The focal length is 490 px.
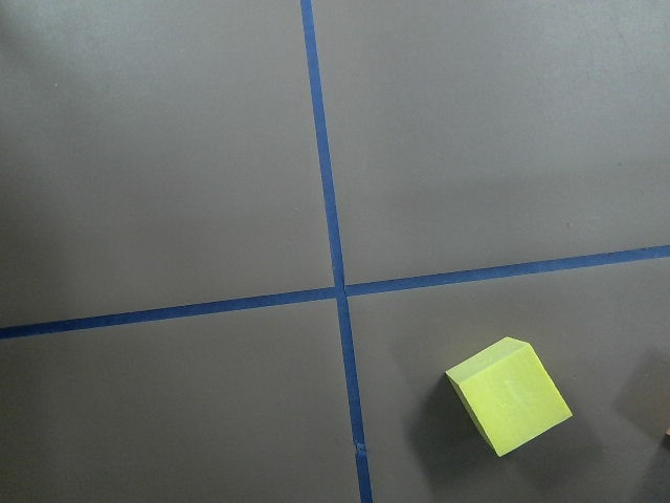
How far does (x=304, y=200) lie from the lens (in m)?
0.440

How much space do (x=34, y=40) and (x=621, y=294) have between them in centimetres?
59.0

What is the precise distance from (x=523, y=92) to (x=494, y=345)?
8.96 inches

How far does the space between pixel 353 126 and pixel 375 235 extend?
0.335ft

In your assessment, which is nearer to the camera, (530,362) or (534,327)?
(530,362)

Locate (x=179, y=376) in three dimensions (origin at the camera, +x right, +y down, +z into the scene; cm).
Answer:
(-13.8, 10.8, 43.1)

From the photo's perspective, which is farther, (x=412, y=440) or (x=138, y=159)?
(x=138, y=159)

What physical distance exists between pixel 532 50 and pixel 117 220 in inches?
16.10

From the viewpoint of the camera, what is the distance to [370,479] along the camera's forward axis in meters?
0.415

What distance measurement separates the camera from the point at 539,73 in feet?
1.446

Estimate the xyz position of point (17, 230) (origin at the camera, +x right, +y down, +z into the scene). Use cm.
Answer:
(-29.5, -2.3, 44.9)

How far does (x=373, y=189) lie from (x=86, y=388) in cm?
31.2

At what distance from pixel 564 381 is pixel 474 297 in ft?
0.340

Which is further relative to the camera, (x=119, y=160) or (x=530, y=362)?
(x=119, y=160)

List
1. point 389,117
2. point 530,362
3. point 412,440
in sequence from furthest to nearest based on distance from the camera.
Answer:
point 389,117, point 412,440, point 530,362

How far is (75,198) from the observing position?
0.450 meters

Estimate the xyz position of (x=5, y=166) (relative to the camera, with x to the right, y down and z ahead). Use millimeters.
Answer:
(-310, -83, 456)

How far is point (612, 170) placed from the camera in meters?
0.430

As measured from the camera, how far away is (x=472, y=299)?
0.425m

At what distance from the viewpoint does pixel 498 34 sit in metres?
0.446

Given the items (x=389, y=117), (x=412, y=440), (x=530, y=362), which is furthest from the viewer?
(x=389, y=117)

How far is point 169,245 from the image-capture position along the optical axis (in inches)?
17.39

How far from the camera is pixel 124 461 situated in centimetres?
42.6
